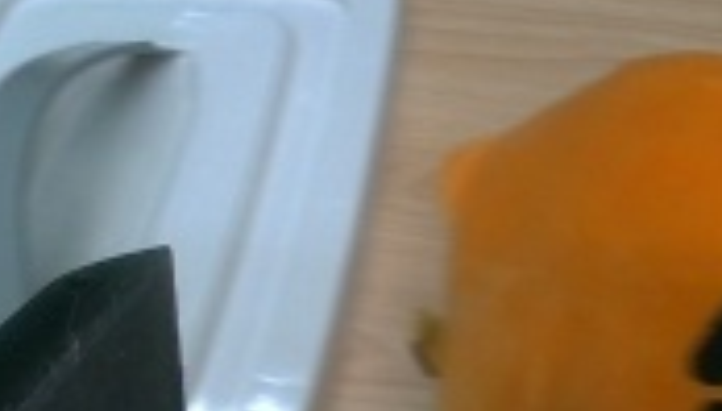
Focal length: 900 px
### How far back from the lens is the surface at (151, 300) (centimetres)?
9.4 centimetres

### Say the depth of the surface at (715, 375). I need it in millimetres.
132 millimetres

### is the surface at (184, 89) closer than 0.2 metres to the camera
Nope

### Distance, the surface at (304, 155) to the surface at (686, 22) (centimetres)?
14.0 centimetres

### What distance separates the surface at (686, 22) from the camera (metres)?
0.308 metres

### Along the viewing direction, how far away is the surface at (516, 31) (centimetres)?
31.7 centimetres

